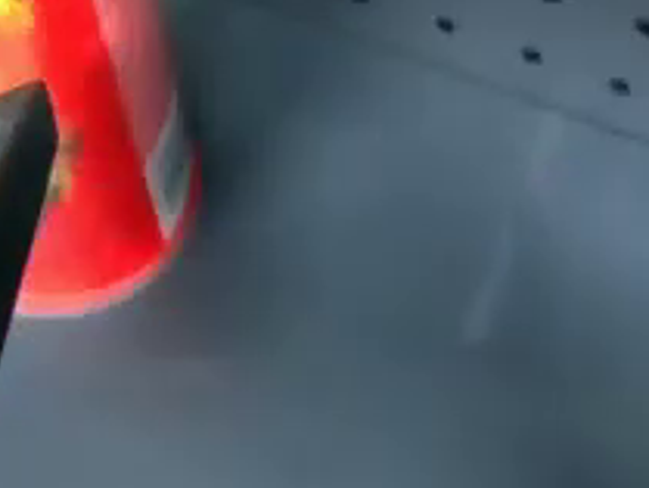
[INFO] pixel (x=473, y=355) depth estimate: 10 in.
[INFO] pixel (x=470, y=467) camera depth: 10 in.
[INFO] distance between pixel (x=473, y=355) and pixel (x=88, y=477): 4 in.
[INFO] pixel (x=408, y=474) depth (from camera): 10 in.
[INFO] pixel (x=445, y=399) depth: 10 in.
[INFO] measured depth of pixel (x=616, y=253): 11 in.
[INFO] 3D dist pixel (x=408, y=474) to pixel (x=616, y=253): 3 in.
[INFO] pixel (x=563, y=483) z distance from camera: 10 in.
